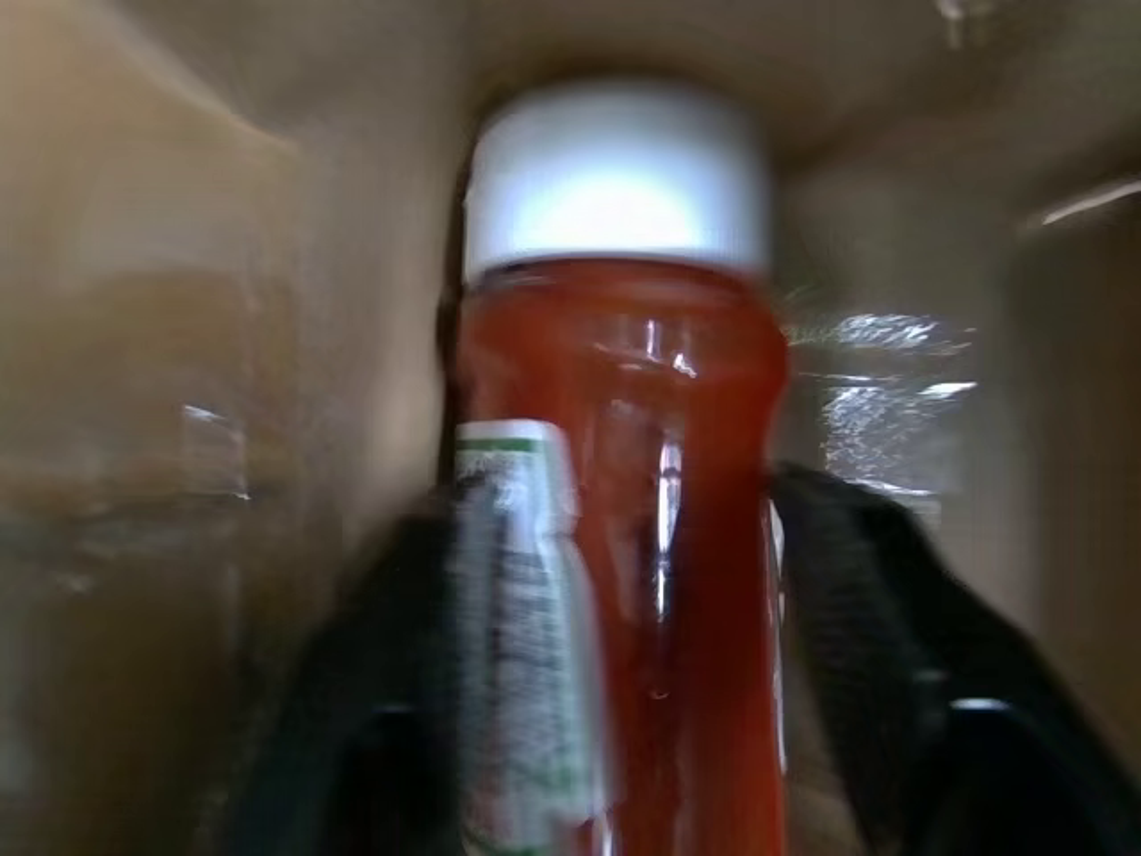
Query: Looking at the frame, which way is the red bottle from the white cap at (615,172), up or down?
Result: down
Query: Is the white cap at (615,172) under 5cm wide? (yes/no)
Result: yes
